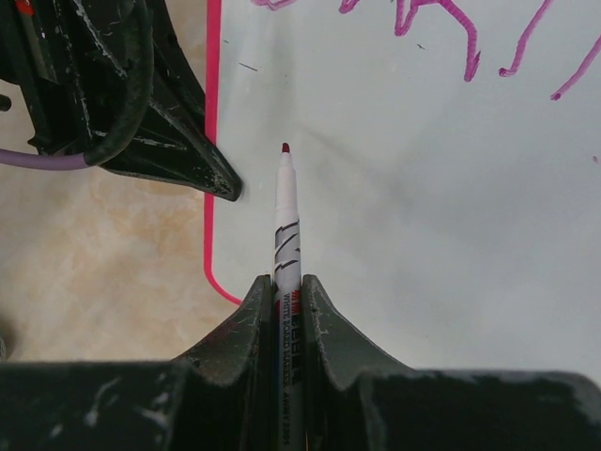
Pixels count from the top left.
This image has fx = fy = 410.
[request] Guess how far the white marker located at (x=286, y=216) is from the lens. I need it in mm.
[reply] 148 millimeters.
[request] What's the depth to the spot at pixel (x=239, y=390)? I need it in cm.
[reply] 4.1 centimeters.
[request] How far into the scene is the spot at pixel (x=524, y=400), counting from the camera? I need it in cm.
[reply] 3.2 centimeters.
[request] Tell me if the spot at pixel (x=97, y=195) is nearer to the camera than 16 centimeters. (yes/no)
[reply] No.
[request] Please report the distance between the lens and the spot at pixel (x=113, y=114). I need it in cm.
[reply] 20.6 centimeters.
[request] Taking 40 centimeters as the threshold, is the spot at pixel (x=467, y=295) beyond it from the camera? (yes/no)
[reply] No.
